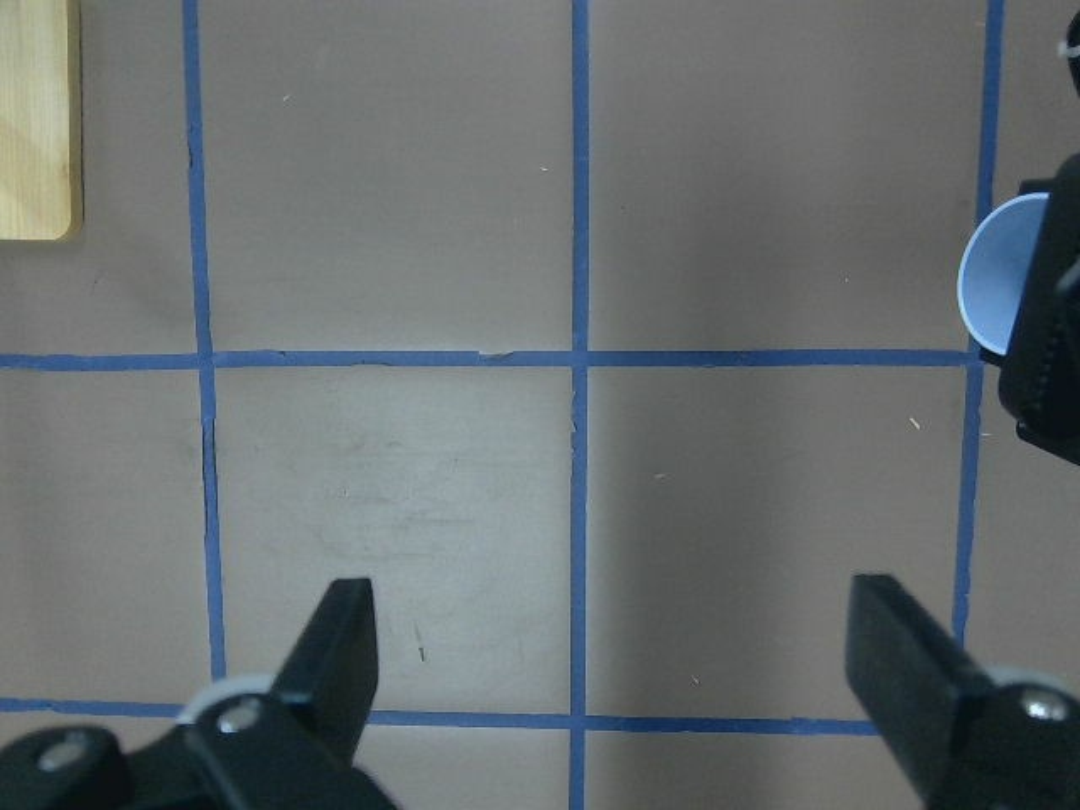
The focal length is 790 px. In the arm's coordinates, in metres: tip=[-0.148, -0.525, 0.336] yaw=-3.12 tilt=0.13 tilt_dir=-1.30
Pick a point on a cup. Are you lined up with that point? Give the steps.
Cup: pixel (999, 252)
Where the gripper would land: (602, 422)
Error right in the picture ≈ 0.189 m
Error up in the picture ≈ 0.091 m
Picture right, in the arm's axes = (cos(yaw), sin(yaw)) = (cos(-3.12), sin(-3.12)) = (-1.000, -0.022)
Picture up, in the arm's axes = (-sin(yaw), cos(yaw)) = (0.022, -1.000)
Move = error right * picture right + error up * picture up = 0.189 * (-1.000, -0.022) + 0.091 * (0.022, -1.000) = (-0.187, -0.095) m
Goal = tip + move = (-0.148, -0.525) + (-0.187, -0.095) = (-0.335, -0.620) m
Length of the move = sqrt((-0.187)^2 + (-0.095)^2) = 0.210 m
Lined up (within 0.02 m)? 0.210 >= 0.02, so no
